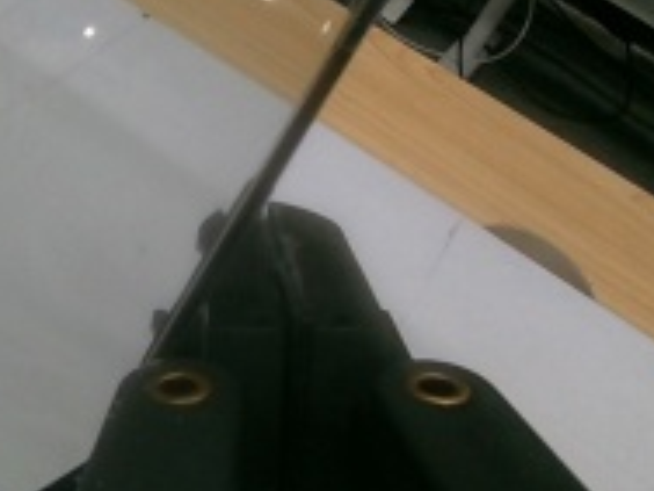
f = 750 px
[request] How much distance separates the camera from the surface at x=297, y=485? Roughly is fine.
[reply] About 0.08 m.
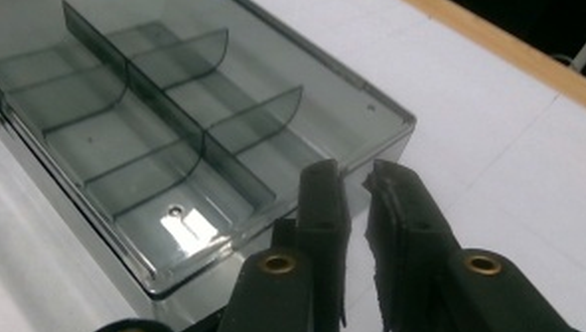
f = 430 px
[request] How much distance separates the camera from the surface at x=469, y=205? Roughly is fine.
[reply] About 0.22 m.
